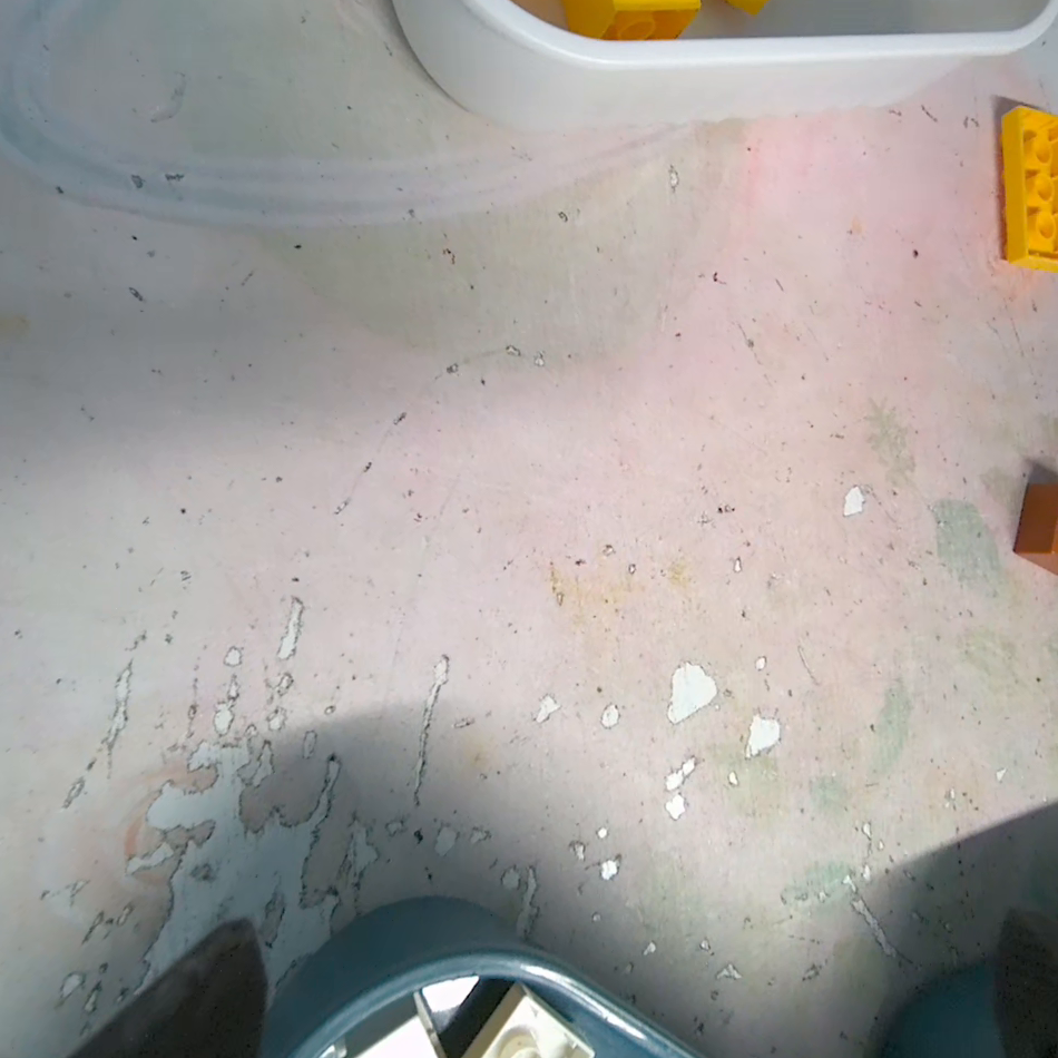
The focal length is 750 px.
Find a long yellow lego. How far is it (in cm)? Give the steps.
Position in the image: (1035, 184)
Endpoints: (1035, 109), (1040, 270)
Size in pixels = sqrt((1040 - 1035)**2 + (270 - 109)**2) = 161 px
Real size ~ 7.0 cm
Depth = focal length * real size / size in pixels = 750 * 7.0 / 161 = 32.6 cm
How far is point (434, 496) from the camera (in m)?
0.237
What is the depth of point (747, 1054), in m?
0.277
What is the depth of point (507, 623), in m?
0.245
